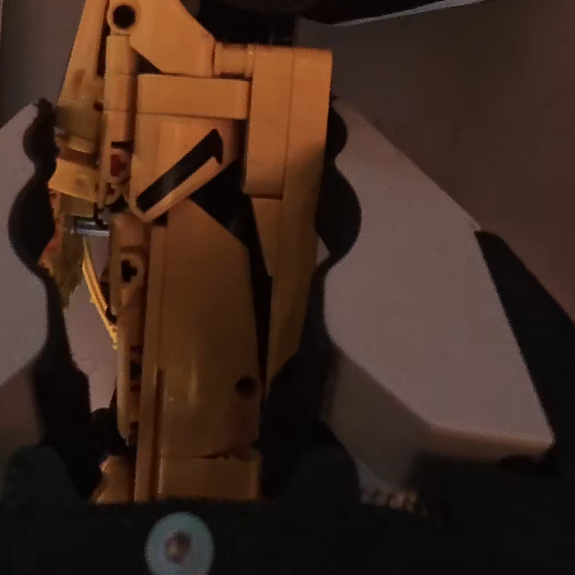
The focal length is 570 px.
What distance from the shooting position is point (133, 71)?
109 mm

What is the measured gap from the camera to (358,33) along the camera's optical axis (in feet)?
0.725

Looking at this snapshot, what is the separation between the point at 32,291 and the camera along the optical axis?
0.077m

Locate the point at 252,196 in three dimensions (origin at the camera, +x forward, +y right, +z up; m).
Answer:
(0.115, -0.008, 0.020)

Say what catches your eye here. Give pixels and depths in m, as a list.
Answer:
- yellow car [205,210]: 0.120 m

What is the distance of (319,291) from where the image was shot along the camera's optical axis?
85mm

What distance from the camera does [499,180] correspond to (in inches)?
9.79

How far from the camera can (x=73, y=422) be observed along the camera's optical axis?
5.67 inches

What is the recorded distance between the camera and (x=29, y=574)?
0.052 m

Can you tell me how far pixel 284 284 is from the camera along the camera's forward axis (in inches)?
4.78
